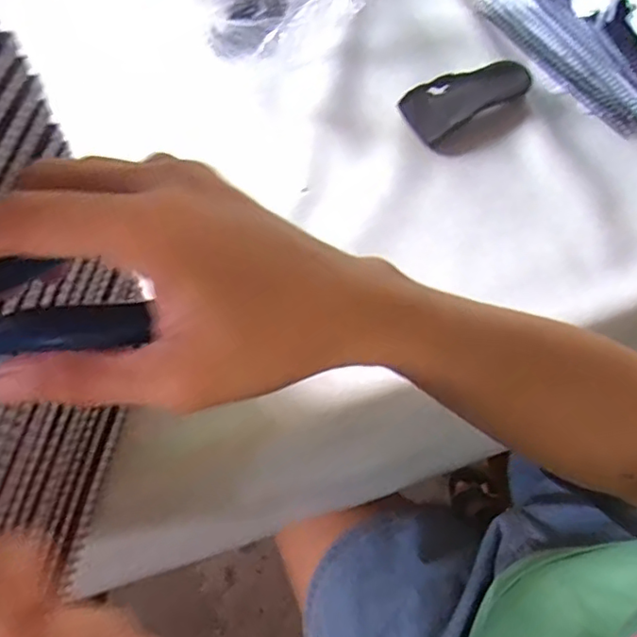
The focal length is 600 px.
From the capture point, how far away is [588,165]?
480 mm

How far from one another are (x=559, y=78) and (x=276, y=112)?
0.26m

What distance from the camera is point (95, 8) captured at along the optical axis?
0.70 m

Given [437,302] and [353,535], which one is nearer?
[437,302]

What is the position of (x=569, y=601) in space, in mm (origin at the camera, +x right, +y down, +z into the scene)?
(162, 181, 391)

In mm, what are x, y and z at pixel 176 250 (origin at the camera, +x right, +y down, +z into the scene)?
(-41, -20, 177)

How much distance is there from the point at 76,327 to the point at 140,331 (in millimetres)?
18

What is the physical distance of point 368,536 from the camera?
51.7 centimetres

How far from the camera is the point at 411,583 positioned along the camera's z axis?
1.576 feet

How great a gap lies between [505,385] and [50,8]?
0.72 m

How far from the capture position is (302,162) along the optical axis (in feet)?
1.69

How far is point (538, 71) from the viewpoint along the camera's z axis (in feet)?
1.78

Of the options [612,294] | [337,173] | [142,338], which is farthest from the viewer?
[337,173]

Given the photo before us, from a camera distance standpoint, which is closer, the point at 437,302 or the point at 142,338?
the point at 142,338

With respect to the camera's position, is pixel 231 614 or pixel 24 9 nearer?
pixel 24 9

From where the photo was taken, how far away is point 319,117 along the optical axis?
1.730ft

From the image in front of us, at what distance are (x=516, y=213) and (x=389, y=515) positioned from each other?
0.28 m

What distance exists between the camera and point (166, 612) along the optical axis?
3.544 feet

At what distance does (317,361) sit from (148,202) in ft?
0.23

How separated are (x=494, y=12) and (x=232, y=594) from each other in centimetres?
97.3

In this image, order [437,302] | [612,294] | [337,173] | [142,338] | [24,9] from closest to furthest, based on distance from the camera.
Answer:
1. [142,338]
2. [437,302]
3. [612,294]
4. [337,173]
5. [24,9]

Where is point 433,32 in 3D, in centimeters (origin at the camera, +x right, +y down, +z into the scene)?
(11.4, -28.4, 57.0)

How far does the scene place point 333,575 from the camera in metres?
0.51
